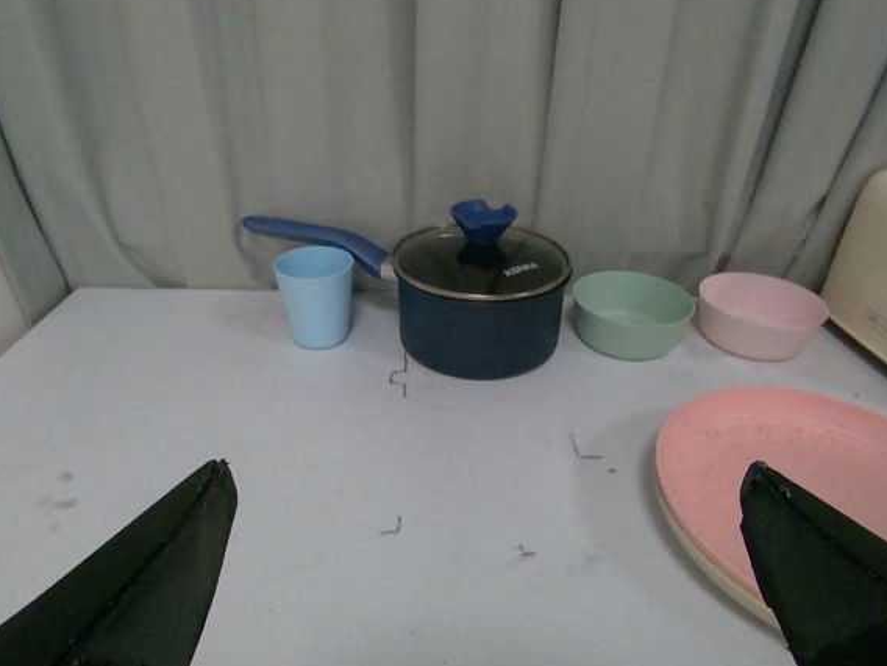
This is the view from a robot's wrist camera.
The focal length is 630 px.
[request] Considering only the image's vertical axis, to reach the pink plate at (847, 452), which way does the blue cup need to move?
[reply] down
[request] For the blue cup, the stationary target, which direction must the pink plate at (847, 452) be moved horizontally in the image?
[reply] left
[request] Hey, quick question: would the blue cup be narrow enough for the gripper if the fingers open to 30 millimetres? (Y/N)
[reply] N
